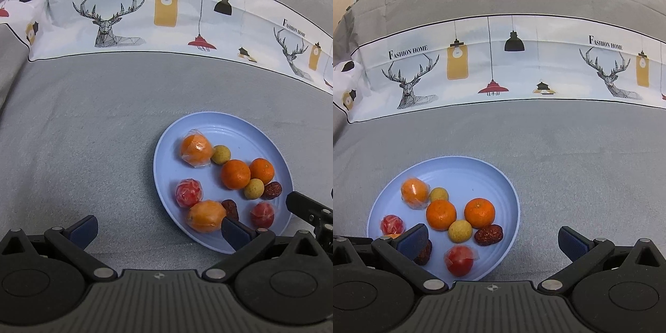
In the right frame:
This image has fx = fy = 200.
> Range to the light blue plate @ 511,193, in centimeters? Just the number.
25.1
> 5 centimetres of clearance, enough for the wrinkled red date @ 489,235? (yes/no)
Yes.
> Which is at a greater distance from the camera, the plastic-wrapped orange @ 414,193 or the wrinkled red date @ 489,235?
plastic-wrapped orange
